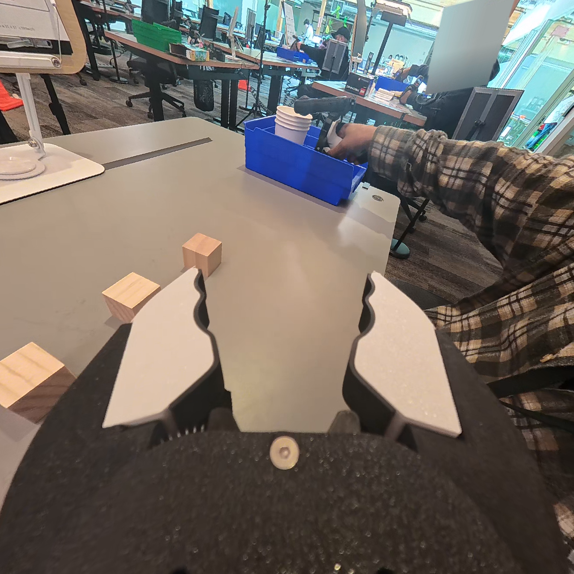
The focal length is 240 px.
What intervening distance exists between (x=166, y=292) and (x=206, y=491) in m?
0.076

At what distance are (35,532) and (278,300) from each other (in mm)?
306

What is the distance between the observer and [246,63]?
2483 mm

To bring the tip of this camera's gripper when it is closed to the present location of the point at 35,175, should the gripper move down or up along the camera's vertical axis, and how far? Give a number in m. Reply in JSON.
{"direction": "up", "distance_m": 0.180}

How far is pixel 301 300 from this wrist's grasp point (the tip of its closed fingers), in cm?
21.5

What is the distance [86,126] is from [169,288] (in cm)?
324.2

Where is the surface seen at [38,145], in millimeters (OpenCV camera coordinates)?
(-459, -261, 444)

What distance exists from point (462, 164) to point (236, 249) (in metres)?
0.433

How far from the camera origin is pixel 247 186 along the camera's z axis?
1.865ft

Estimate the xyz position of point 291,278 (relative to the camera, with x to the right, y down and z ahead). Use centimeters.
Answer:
(0.8, -1.4, 38.3)

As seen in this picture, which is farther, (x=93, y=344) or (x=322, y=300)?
(x=322, y=300)

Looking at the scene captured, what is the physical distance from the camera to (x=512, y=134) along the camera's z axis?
13.286 ft

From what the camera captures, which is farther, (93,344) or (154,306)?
(93,344)

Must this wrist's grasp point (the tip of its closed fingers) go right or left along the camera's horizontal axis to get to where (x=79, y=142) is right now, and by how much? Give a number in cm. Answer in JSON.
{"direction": "left", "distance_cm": 45.9}

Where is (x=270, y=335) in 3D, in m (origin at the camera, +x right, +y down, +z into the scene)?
(-0.021, 0.061, 0.301)

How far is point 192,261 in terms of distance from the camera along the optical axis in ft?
1.104

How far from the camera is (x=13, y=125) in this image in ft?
6.596

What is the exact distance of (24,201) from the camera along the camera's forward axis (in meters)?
0.367

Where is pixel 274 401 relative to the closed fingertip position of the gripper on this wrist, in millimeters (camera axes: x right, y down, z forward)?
(-12, 128, 105)

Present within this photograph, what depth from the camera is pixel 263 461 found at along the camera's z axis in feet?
0.157

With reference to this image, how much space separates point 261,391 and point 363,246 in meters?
0.362

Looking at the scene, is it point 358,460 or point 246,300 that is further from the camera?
point 246,300

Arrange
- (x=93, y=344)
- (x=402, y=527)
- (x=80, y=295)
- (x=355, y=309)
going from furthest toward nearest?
(x=355, y=309), (x=80, y=295), (x=93, y=344), (x=402, y=527)

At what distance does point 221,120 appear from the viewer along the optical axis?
3.059m

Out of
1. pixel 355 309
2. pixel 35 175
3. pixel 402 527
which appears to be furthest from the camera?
pixel 35 175

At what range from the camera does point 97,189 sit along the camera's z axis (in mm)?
431

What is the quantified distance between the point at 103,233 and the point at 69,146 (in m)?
0.329
